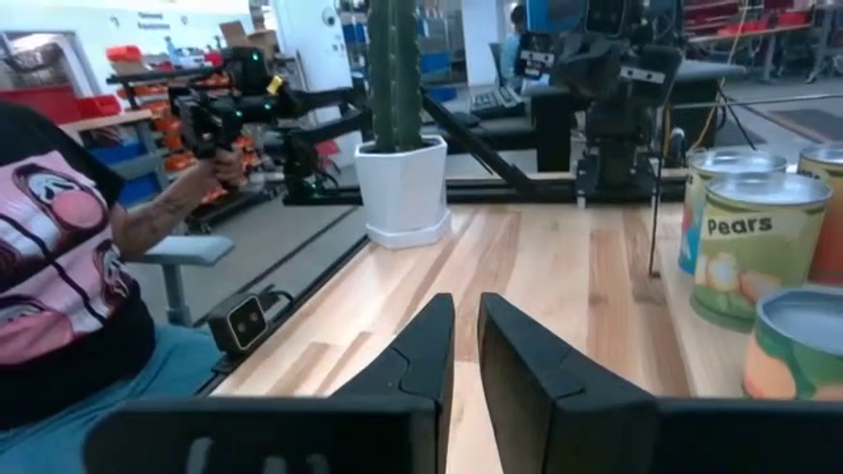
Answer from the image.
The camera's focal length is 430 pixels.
What's the approach-axis offset to the orange can at (821, 157) from the fingertips? roughly 0.252m
In order to align with the orange can at (821, 157), should the arm translate left or right? right
